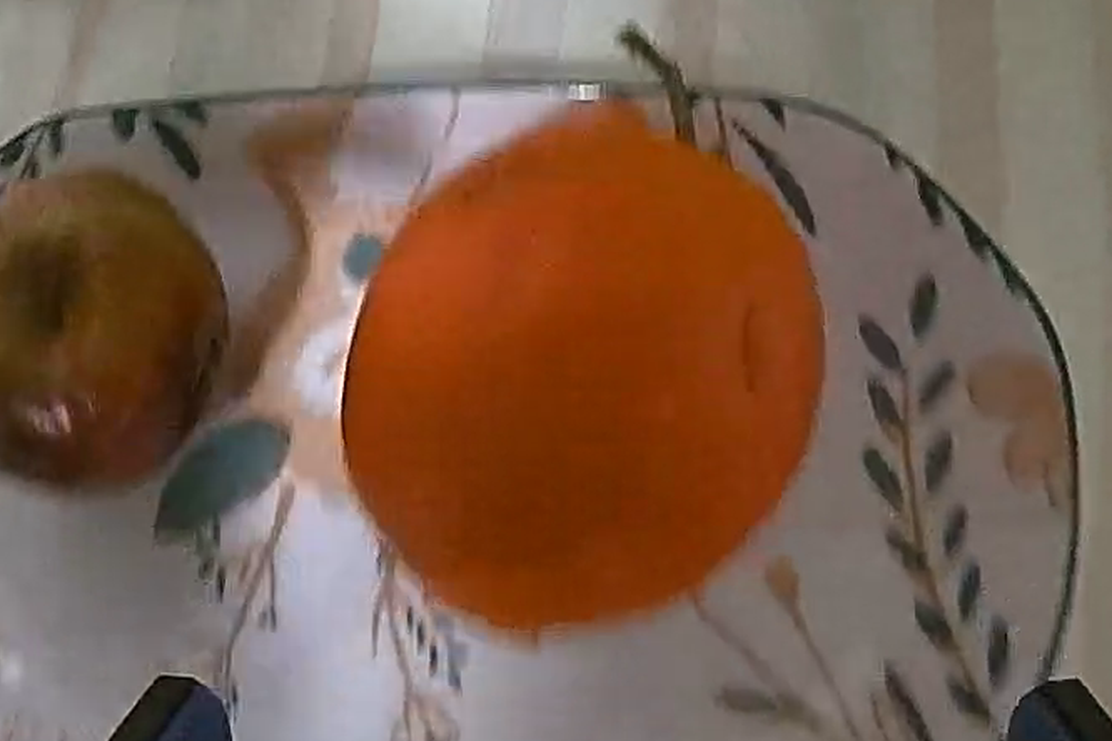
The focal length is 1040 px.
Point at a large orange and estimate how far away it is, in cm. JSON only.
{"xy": [588, 344], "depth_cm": 14.1}
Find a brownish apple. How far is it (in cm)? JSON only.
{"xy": [69, 336], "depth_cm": 17.1}
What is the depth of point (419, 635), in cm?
21.2
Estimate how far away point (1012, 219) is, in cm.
21.2
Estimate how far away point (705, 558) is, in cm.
15.9
